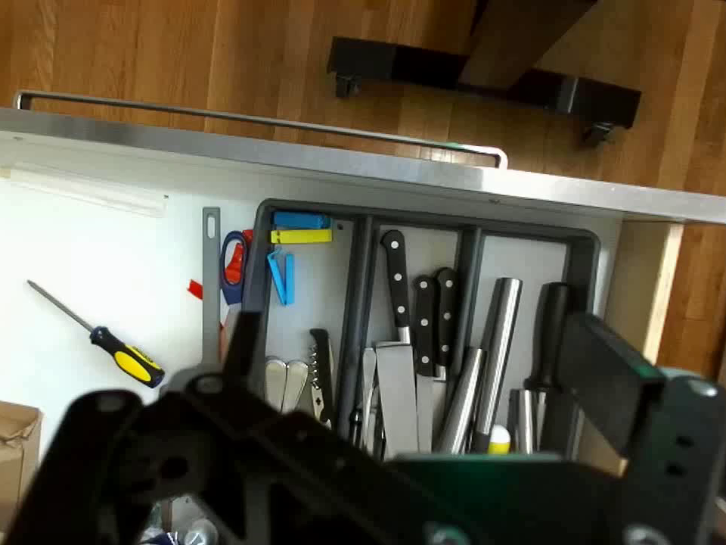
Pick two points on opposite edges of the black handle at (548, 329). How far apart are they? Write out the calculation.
Physical size ≈ 11.0 cm
Opposite edges: (541, 389), (555, 282)
Size in the image = √((555 − 541)² + (389 − 282)²) = 108 px
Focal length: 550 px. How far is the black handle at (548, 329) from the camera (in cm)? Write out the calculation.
Distance = focal length × physical size / size in the image = 550 × 11.0 / 108 = 56.0 cm
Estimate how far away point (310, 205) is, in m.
0.56
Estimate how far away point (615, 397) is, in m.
0.13
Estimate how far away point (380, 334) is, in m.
0.60
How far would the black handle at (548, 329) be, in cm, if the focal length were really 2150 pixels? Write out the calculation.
Distance = focal length × physical size / size in the image = 2150 × 11.0 / 108 = 219.0 cm
